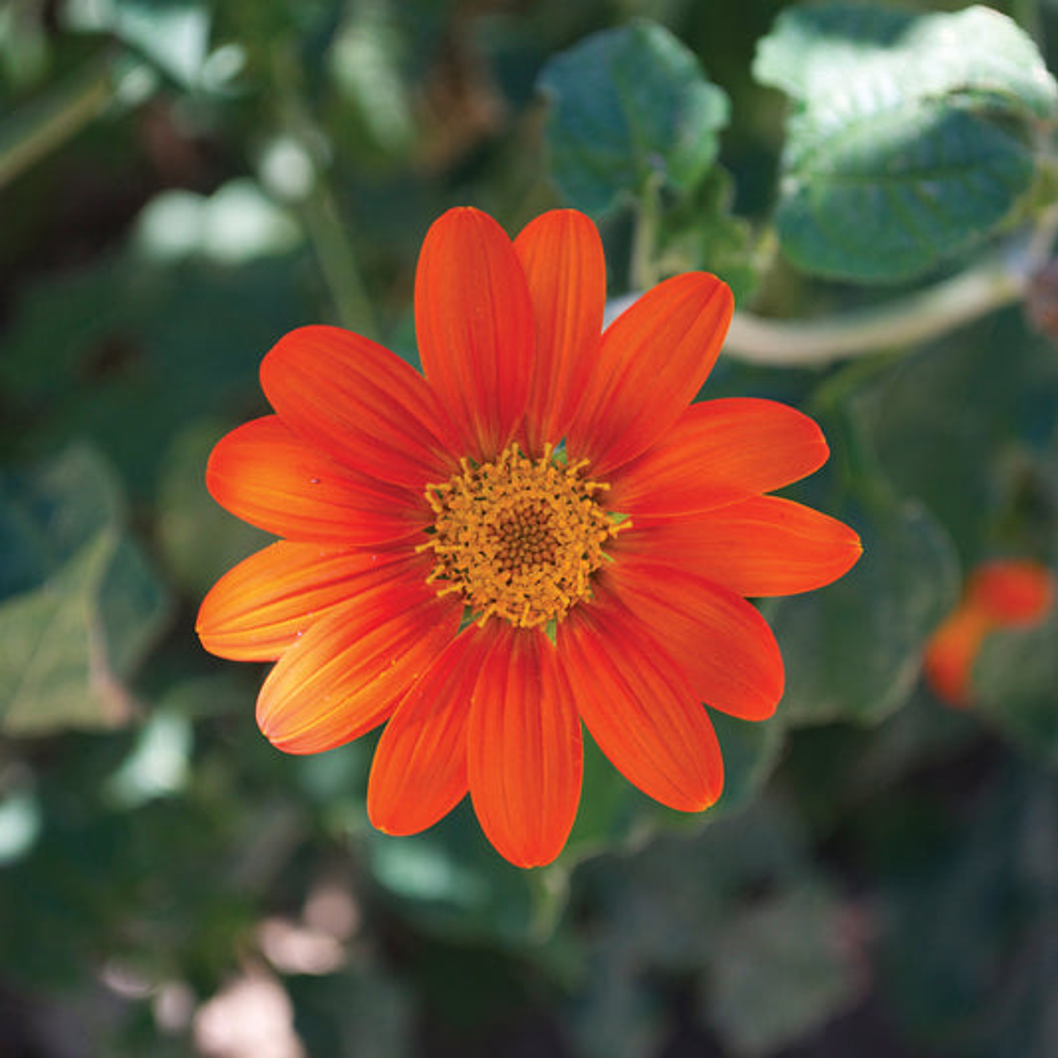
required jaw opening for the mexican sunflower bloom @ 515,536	0.067 m
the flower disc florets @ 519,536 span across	0.021 m
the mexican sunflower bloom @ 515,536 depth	0.208 m
